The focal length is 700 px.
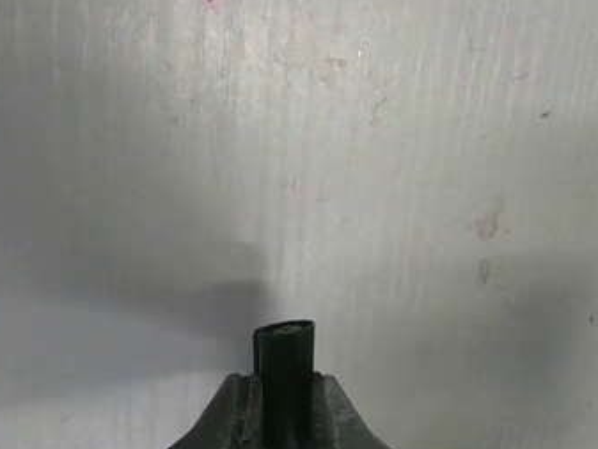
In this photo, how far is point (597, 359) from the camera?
0.199 metres

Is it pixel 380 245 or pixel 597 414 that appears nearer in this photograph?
pixel 380 245

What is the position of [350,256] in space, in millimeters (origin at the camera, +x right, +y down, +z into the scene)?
(12, 8, 161)

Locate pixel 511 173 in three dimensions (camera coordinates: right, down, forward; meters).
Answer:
(0.051, -0.012, 0.168)

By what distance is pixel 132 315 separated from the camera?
5.83 inches

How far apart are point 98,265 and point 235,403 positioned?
0.044m

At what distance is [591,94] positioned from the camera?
169mm

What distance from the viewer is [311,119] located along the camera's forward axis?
0.148 m

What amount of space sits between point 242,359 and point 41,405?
46 mm

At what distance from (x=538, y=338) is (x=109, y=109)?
0.415 feet

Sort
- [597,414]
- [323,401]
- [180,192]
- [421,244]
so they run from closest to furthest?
[323,401]
[180,192]
[421,244]
[597,414]

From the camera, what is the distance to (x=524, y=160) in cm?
16.8

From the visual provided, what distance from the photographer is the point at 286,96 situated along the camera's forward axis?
14.5 centimetres

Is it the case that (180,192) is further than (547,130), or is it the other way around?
(547,130)

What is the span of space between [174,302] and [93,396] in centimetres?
2.8

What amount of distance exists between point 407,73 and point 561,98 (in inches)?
1.61

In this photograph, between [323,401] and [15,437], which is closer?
[323,401]

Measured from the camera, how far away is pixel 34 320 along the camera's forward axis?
0.141 meters

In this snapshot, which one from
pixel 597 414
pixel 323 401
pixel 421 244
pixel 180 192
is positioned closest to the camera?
pixel 323 401

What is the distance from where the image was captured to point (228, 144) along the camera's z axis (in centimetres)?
14.4

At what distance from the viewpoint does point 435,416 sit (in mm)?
186

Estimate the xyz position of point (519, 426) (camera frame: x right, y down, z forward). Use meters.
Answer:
(0.064, 0.059, 0.197)

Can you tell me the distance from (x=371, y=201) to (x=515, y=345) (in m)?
0.063
